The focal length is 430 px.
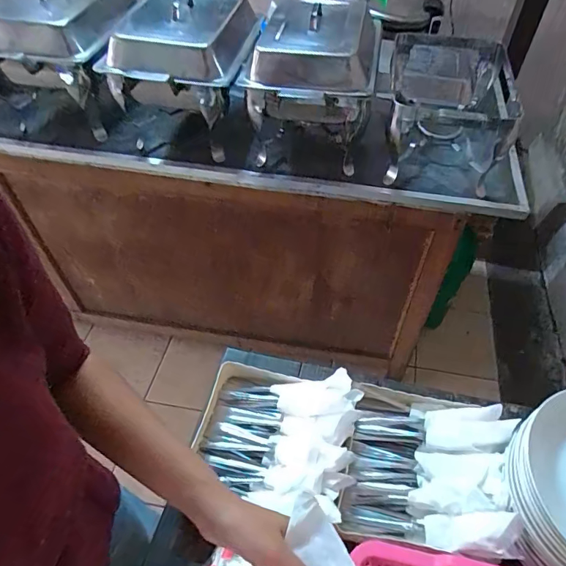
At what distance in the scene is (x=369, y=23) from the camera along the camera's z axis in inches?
35.90

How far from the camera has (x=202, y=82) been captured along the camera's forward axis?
2.731 feet

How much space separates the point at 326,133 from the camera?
3.247ft

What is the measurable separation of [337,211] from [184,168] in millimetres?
350

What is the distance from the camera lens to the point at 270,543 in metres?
0.358

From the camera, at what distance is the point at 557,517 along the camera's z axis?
478 mm

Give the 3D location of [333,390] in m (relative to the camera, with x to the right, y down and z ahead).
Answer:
(0.073, 0.154, 0.609)

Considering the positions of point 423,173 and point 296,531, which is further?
point 423,173

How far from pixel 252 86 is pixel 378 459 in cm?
68.6

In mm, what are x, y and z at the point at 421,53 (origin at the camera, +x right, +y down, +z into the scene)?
(343, -565, 1068)

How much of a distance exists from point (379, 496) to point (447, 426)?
141 mm

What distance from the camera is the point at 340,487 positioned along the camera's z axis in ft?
1.817

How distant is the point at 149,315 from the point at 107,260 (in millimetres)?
242

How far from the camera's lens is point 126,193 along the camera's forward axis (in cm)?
109.6

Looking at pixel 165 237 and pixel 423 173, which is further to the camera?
pixel 165 237

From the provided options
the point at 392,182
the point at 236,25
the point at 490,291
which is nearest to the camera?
the point at 392,182

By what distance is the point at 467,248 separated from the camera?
1668mm

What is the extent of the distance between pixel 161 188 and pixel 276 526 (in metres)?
0.851

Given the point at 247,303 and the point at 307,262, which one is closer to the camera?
the point at 307,262

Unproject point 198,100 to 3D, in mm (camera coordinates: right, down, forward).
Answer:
(-161, -349, 862)

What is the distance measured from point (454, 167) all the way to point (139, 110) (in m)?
0.710

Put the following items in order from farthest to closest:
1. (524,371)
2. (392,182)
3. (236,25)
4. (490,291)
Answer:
(490,291) > (524,371) > (236,25) > (392,182)

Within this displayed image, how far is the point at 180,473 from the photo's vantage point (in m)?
0.384
